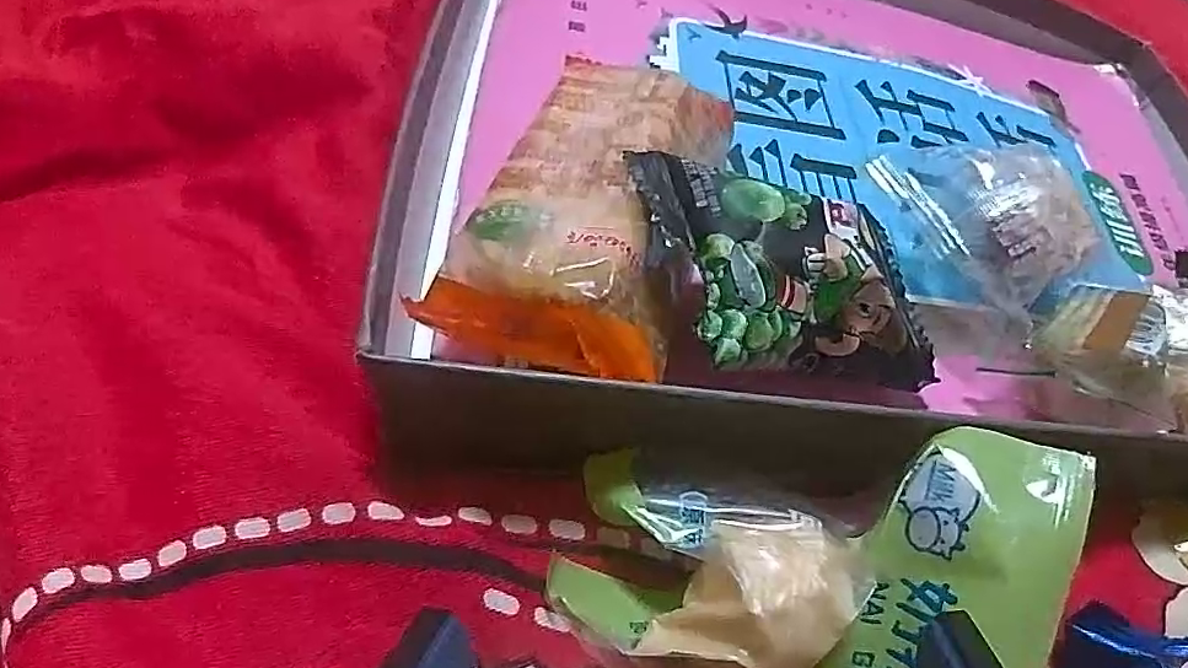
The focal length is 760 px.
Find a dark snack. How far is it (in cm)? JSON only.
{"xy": [794, 276], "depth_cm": 14.3}
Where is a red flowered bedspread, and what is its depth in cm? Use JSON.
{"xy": [71, 515], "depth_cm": 10.1}
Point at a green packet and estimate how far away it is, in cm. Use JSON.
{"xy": [985, 521], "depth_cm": 12.6}
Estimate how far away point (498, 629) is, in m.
0.125
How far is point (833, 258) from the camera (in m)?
0.148
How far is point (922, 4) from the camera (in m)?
0.281
